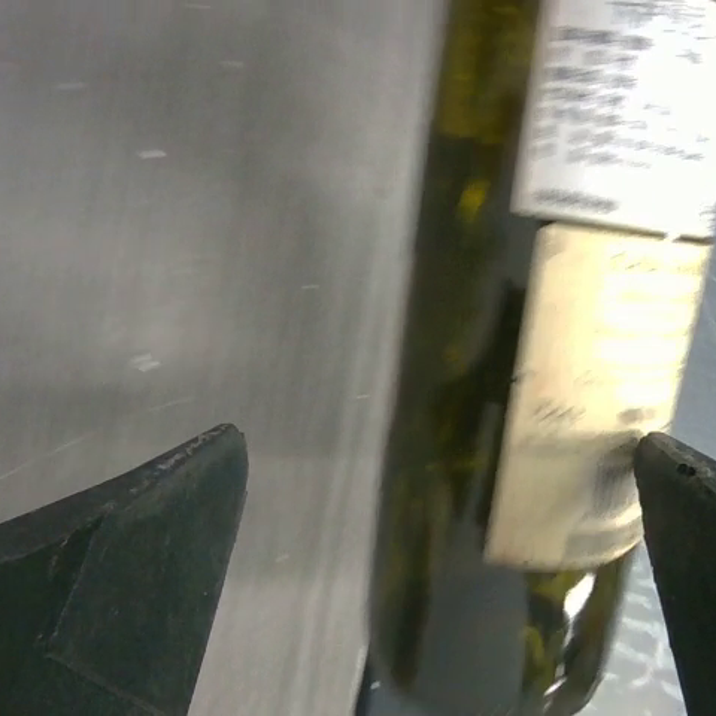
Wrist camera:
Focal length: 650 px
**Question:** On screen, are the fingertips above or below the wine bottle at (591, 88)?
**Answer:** below

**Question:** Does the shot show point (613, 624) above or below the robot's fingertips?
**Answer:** below

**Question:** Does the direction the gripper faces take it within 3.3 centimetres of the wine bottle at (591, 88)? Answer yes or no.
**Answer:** no

